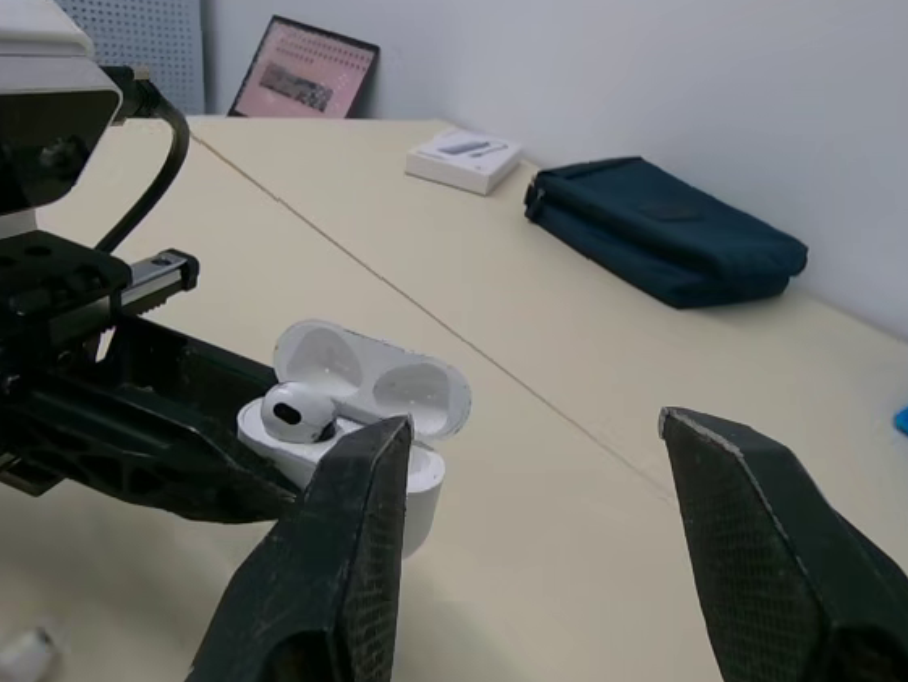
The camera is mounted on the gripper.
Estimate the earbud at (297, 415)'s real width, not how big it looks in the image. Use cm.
1.7

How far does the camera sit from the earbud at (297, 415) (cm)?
14.5

